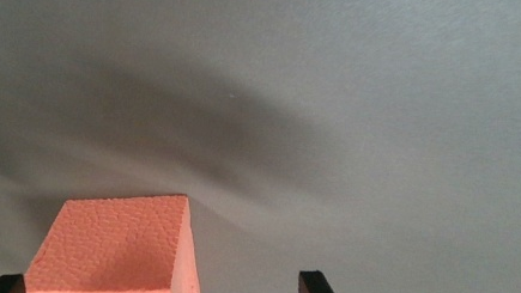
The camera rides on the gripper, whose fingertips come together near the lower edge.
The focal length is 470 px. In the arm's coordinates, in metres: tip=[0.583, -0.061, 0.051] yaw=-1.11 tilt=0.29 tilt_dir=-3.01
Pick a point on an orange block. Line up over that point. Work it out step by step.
Orange block: at (113, 285)
Where the gripper would land: (164, 287)
Offset right in the image ≈ -0.017 m
Offset up in the image ≈ 0.004 m
Image right, in the arm's axes = (cos(yaw), sin(yaw)) = (cos(-1.11), sin(-1.11)) = (0.445, -0.896)
Image up, in the arm's axes = (-sin(yaw), cos(yaw)) = (0.896, 0.445)
Move = offset right × image right + offset up × image up = -0.017 × (0.445, -0.896) + 0.004 × (0.896, 0.445) = (-0.004, 0.017) m
Target = tip + move = (0.583, -0.061) + (-0.004, 0.017) = (0.579, -0.044) m
Length of the move = √((-0.004)² + 0.017²) = 0.017 m
Already lined up (within 0.02 m)? 0.017 < 0.02, so yes
